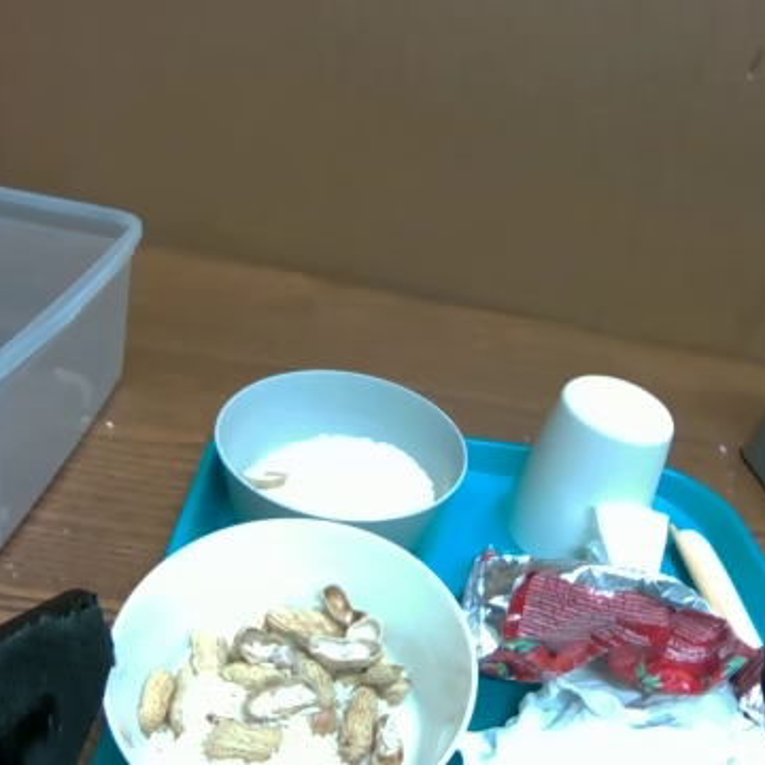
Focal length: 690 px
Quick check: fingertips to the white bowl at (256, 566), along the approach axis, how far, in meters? about 0.138 m
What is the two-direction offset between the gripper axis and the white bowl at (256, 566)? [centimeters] 7.1 cm to the left, then 10.8 cm down
